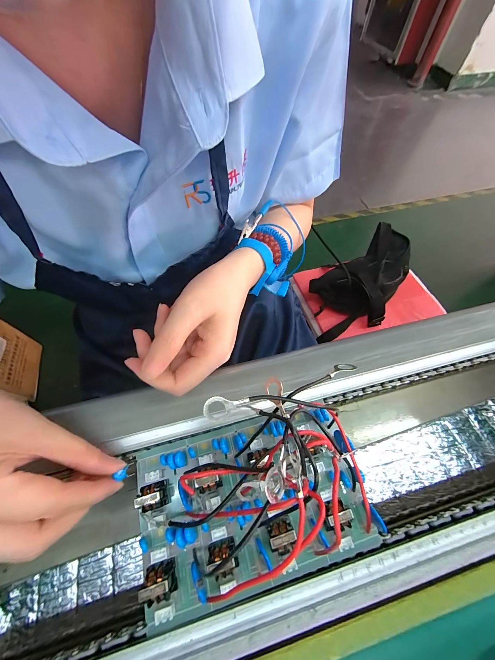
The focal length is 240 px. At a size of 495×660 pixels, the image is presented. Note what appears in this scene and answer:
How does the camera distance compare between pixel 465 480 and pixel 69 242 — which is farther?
pixel 465 480

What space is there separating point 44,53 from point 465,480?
0.484 meters

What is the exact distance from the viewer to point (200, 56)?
127mm

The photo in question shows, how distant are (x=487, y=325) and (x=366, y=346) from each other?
4.57 inches

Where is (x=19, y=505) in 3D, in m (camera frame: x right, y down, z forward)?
(-0.116, 0.089, 0.125)

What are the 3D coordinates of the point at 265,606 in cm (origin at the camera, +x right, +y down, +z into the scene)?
(1.1, 16.8, 14.8)

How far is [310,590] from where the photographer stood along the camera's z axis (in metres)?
0.151

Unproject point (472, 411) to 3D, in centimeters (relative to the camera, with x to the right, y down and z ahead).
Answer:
(28.1, 10.2, 30.5)

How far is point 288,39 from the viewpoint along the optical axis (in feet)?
0.546

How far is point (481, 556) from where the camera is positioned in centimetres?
15.7

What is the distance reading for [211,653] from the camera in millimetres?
137

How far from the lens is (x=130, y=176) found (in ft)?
0.546

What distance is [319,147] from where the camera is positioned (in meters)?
0.264

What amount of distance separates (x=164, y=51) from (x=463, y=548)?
0.344 meters

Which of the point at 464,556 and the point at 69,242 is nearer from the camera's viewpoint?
the point at 464,556

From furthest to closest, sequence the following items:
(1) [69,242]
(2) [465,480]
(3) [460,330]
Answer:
1. (2) [465,480]
2. (3) [460,330]
3. (1) [69,242]

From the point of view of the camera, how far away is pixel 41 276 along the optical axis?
0.730 feet

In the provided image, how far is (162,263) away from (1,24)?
15.3 cm

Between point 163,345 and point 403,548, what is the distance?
0.210 meters

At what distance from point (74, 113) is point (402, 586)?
0.341 metres

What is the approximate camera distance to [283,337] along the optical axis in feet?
1.281

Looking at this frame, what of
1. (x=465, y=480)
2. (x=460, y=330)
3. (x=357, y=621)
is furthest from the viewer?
(x=465, y=480)

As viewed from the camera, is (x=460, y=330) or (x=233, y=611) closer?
(x=233, y=611)
